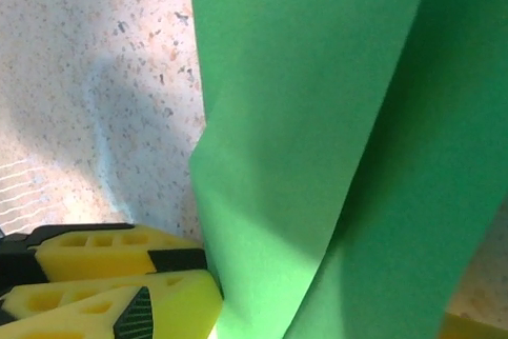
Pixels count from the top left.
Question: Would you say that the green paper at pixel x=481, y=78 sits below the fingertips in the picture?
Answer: No.

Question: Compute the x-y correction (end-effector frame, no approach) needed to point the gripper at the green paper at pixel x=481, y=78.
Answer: 38 millimetres to the right and 54 millimetres up in the gripper's own frame.

